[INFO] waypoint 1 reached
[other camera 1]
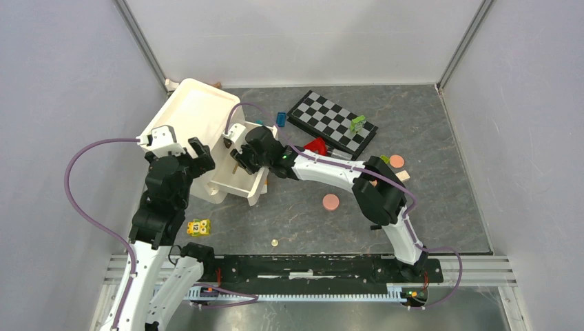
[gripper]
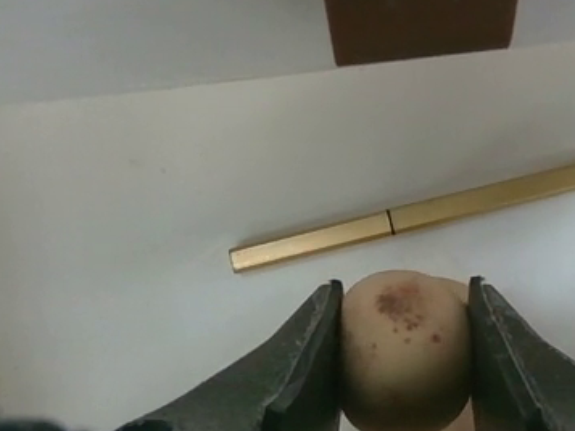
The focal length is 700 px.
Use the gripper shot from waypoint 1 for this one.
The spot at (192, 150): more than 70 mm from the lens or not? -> Yep.
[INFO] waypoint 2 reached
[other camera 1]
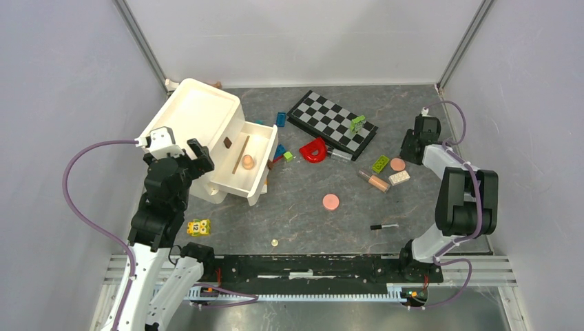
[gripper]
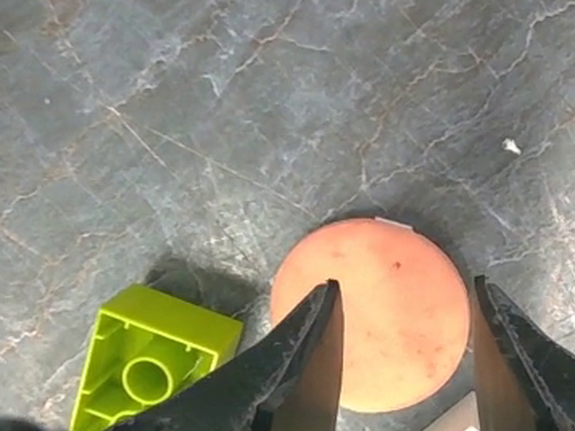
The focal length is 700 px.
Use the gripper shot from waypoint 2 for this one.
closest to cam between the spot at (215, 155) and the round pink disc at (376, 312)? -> round pink disc at (376, 312)
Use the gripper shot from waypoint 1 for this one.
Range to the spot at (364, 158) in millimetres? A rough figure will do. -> 175
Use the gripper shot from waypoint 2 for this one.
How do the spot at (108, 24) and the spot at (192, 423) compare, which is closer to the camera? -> spot at (192, 423)
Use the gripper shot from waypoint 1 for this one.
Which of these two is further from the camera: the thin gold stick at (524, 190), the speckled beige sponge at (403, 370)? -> thin gold stick
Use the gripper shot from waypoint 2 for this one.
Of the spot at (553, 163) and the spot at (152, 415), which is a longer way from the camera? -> spot at (553, 163)
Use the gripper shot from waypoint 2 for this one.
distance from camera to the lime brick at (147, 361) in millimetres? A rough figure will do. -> 180
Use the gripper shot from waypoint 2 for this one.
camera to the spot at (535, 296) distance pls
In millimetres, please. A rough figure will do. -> 173
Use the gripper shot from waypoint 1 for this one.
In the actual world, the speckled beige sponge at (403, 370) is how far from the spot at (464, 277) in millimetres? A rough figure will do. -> 59
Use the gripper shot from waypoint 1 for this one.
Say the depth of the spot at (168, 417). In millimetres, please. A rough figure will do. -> 83
